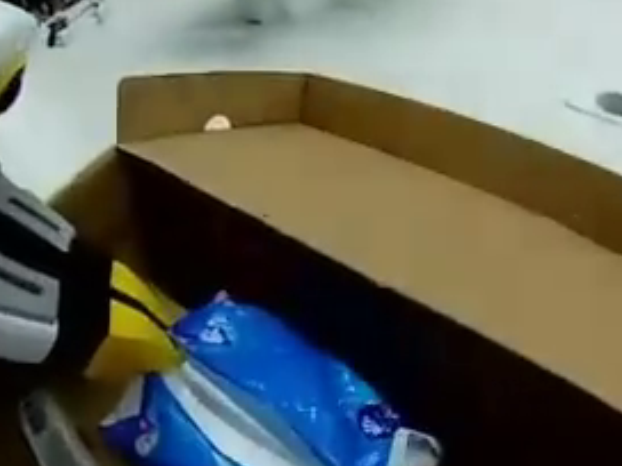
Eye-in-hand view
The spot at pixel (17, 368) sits 22.7cm from the camera.
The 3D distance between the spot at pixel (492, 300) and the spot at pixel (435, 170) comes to 16.0cm.
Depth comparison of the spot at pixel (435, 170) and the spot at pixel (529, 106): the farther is the spot at pixel (529, 106).
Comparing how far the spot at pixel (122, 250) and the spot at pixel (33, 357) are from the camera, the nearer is the spot at pixel (33, 357).
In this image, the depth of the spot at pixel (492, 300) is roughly 14.6cm.
